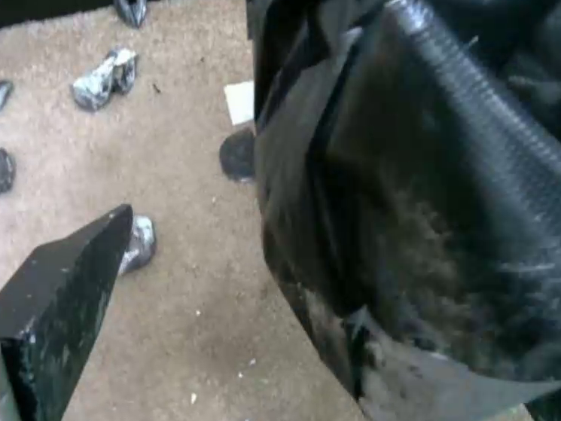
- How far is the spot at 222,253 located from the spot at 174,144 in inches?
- 5.0 in
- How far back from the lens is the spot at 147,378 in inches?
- 13.5 in
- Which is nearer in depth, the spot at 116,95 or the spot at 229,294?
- the spot at 229,294
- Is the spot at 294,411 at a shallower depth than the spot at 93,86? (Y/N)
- Y
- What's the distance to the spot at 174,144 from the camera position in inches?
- 17.5 in
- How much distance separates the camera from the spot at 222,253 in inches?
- 15.6 in
